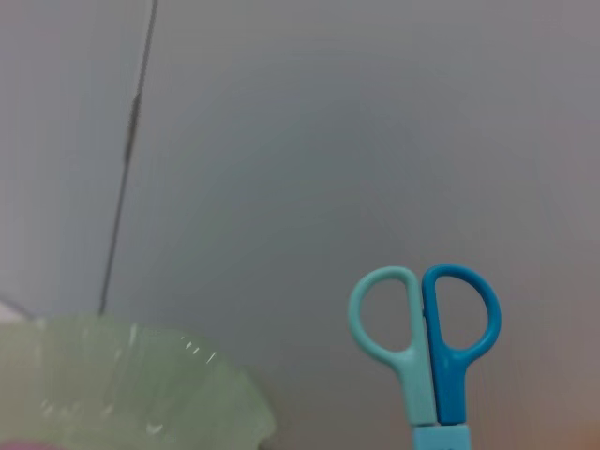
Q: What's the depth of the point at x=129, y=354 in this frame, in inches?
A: roughly 16.1 in
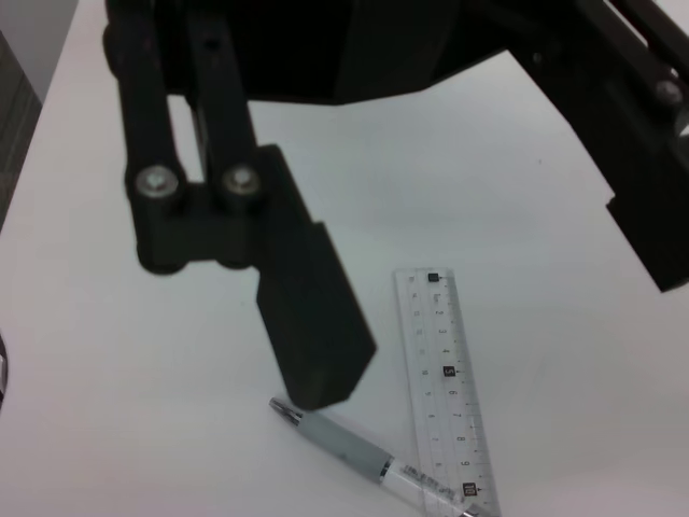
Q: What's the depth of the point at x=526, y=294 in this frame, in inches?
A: roughly 11.9 in
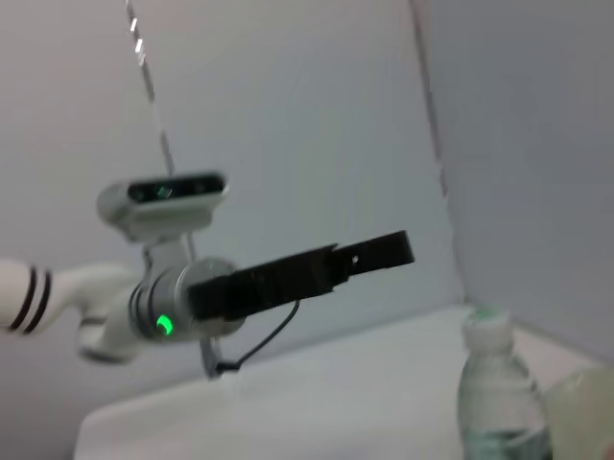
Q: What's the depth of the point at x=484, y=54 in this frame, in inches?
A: roughly 29.1 in
